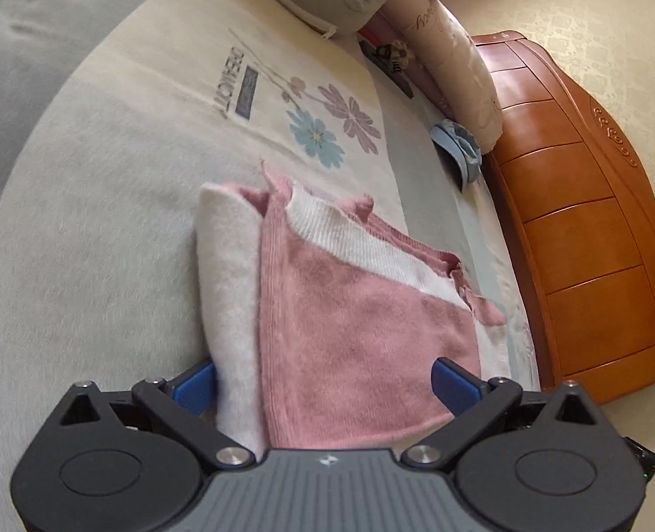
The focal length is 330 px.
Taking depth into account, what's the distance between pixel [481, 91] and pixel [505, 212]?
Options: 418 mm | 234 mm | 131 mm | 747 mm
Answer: 418 mm
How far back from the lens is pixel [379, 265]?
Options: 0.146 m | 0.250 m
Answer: 0.250 m
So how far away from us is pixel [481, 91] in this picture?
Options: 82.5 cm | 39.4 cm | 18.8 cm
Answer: 82.5 cm
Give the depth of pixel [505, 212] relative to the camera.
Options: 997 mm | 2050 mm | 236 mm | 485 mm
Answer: 997 mm
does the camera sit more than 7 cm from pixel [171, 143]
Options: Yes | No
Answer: Yes
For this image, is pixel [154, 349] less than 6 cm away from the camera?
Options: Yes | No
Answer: No
